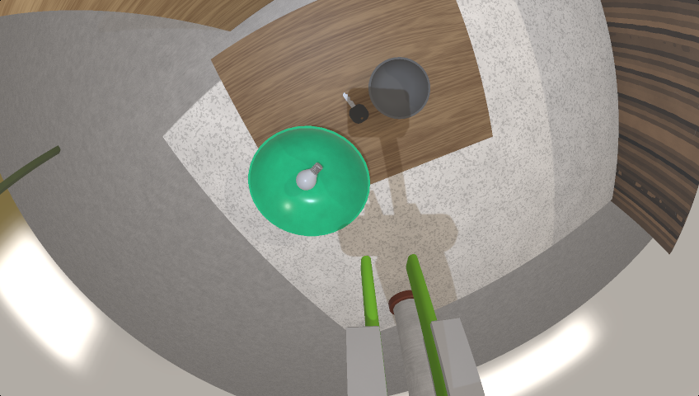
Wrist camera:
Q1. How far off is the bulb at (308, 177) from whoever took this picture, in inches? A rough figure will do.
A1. Looks like 15 in.

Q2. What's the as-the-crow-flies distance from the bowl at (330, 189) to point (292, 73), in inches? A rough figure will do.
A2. Just about 8 in.

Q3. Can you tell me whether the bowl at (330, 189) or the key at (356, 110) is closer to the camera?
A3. The key, it seems.

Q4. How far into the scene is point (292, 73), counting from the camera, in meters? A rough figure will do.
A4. Its depth is about 0.32 m.

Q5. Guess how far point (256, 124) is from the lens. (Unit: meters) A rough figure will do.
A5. Depth: 0.35 m.

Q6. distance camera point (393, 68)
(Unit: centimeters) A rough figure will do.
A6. Roughly 32 cm from the viewpoint.

